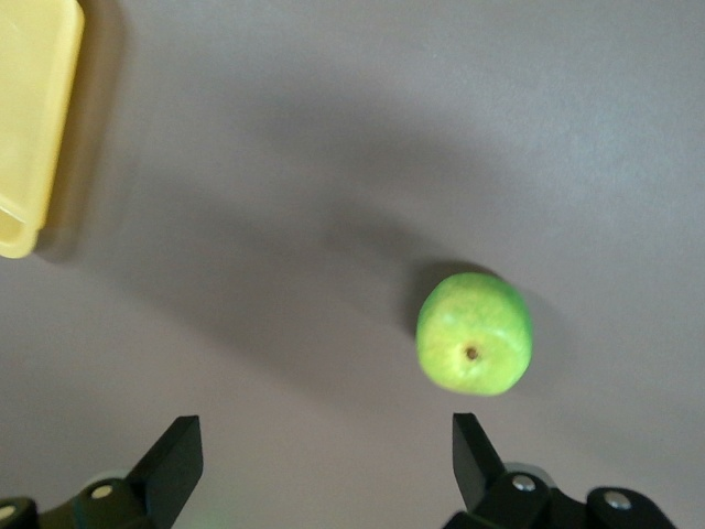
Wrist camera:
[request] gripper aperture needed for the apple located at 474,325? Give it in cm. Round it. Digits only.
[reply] 7
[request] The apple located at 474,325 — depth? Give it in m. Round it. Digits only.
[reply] 0.26
